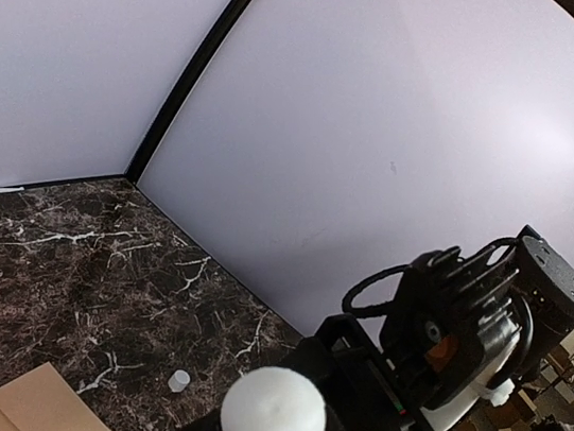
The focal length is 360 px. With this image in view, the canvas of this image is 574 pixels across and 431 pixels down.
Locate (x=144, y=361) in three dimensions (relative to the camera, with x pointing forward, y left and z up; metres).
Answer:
(0.446, 0.194, -0.200)

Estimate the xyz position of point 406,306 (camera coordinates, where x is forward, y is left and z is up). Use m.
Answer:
(0.107, -0.038, -0.028)

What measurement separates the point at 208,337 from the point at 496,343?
21.74 inches

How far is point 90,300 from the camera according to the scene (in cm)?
46.7

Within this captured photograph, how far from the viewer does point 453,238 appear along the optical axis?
70.7 centimetres

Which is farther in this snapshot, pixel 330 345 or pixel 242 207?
pixel 242 207

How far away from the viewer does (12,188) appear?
0.540 metres

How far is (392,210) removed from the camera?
2.427ft

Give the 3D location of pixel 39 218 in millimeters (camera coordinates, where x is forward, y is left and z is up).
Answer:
(519, 417, -1)

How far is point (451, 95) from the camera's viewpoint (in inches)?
26.35

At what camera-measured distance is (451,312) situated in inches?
3.43

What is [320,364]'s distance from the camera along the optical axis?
144 millimetres

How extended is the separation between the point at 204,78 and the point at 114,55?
10.64 inches

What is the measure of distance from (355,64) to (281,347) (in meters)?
0.595

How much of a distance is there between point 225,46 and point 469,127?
0.576 meters

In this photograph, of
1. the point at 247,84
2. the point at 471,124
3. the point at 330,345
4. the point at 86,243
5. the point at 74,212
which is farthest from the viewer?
the point at 247,84

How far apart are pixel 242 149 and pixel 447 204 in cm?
46.4

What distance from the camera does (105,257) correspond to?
22.14 inches

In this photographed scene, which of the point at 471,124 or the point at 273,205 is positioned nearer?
the point at 471,124

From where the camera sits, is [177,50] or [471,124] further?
[177,50]

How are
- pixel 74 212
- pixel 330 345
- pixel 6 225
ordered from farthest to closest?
pixel 74 212
pixel 6 225
pixel 330 345

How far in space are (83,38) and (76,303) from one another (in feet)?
1.405

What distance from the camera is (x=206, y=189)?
86.0cm
